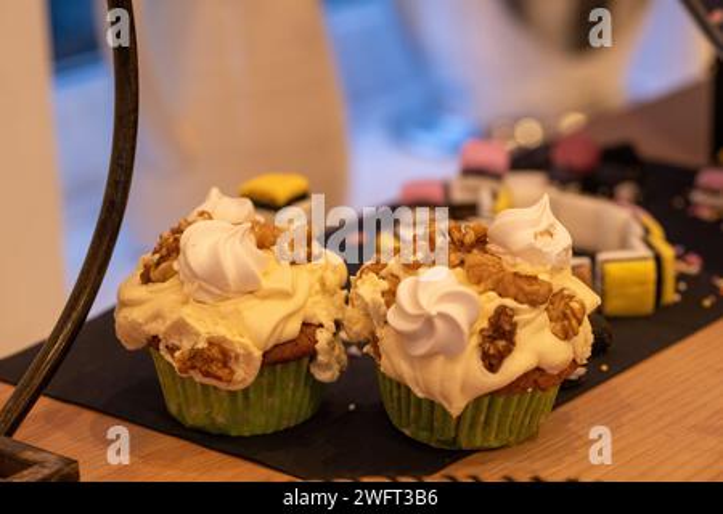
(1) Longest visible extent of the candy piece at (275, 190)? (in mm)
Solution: 26
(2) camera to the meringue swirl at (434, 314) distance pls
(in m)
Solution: 0.703
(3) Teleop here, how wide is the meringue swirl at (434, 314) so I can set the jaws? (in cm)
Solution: 2.7
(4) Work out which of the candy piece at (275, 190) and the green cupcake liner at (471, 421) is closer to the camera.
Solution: green cupcake liner
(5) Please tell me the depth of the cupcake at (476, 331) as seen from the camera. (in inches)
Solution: 28.1
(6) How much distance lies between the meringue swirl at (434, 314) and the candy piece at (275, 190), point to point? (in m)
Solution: 0.209
